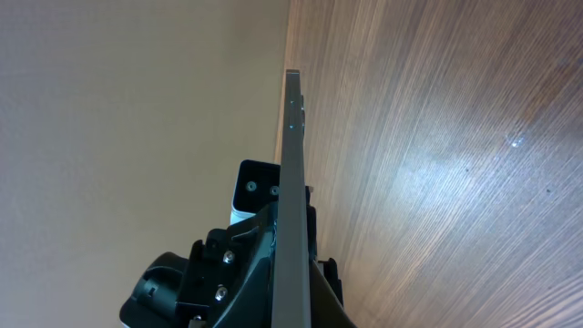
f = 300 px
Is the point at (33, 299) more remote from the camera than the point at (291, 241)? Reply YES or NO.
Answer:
YES.
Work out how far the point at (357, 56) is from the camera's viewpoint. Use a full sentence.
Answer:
Measured from the camera, the point at (357, 56) is 0.434m away.
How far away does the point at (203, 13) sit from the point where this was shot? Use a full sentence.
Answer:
In this image, the depth of the point at (203, 13) is roughly 0.413m.
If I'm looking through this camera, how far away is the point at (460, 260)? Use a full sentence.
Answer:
The point at (460, 260) appears at a camera distance of 0.424m.
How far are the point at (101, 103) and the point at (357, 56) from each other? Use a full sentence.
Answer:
The distance from the point at (101, 103) to the point at (357, 56) is 0.360m.
